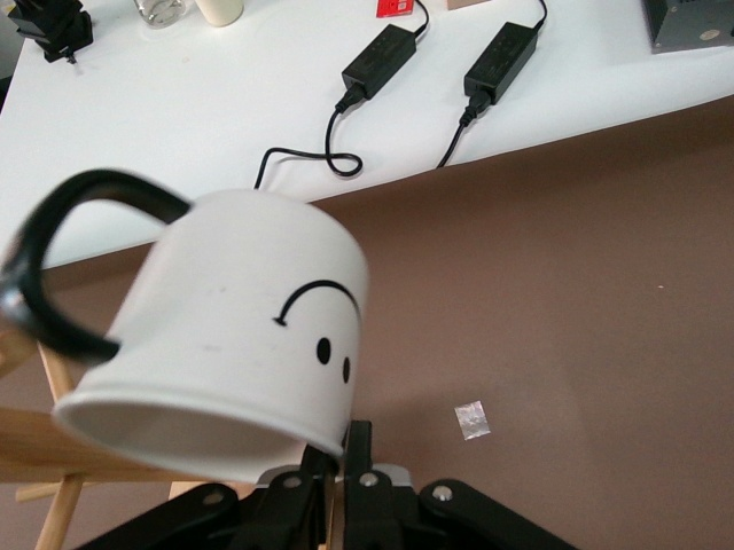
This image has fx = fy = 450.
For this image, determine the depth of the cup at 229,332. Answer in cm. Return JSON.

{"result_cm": 12.7}

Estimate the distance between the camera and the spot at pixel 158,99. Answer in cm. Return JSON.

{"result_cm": 70.2}

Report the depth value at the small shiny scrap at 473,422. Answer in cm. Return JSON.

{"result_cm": 40.2}

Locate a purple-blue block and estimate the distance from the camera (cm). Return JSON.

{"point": null, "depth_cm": null}

